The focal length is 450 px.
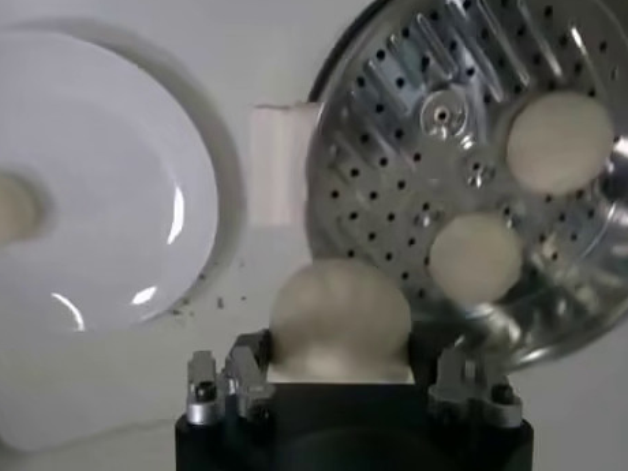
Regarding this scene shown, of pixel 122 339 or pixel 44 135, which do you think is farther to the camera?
pixel 122 339

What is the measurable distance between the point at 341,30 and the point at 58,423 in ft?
2.015

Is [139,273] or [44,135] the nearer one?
[44,135]

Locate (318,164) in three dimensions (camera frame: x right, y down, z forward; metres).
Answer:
(0.004, -0.056, 0.353)

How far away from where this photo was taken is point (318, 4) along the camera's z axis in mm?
439

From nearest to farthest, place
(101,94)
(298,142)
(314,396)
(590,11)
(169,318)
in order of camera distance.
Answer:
(314,396), (298,142), (590,11), (101,94), (169,318)

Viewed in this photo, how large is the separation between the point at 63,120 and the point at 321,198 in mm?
288

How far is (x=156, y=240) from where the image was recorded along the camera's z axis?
20.08 inches

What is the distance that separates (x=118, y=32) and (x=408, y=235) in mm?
338

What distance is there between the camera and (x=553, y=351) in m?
0.354

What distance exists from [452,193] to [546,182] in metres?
0.073

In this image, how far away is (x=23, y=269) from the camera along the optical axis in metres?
0.509

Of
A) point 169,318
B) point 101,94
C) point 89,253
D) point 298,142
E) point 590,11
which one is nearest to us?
point 298,142

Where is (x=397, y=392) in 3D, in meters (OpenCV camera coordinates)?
(0.031, 0.057, 0.162)

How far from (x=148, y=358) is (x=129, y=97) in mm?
325

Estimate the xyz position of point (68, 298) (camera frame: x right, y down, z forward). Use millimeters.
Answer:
(-289, 74, 527)

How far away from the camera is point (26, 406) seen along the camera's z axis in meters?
0.587

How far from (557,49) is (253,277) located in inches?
15.18

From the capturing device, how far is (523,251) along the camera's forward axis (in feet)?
1.301

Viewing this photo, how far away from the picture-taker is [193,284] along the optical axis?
0.542 meters

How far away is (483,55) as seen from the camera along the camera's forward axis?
333 mm

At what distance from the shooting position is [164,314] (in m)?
0.556

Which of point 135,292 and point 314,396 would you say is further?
point 135,292
